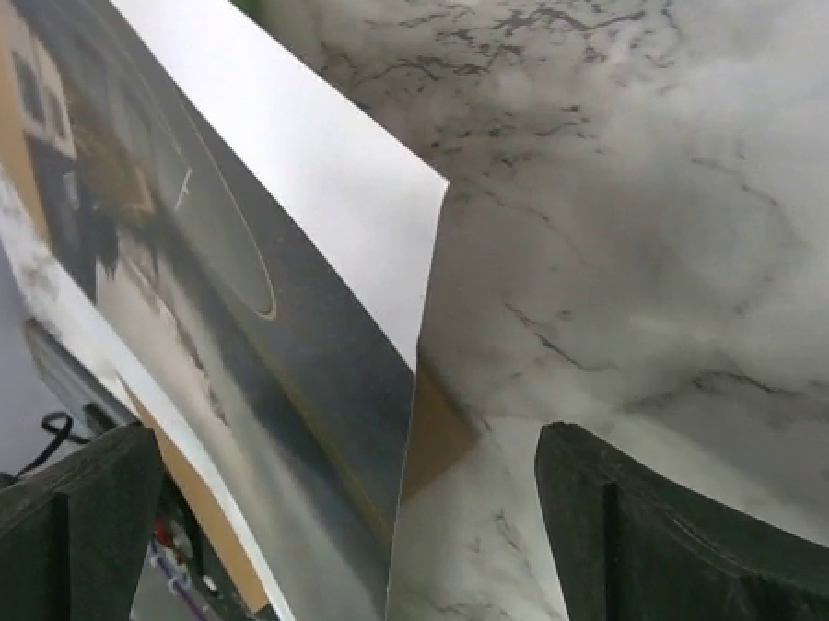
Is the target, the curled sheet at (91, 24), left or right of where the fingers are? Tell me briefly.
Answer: From what I can see, left.
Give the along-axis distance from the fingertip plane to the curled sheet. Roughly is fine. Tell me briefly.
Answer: Still 20cm.
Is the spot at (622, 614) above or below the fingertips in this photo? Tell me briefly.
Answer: The spot at (622, 614) appears below the fingertips in the photo.
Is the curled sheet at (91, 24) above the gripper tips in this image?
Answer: Yes.
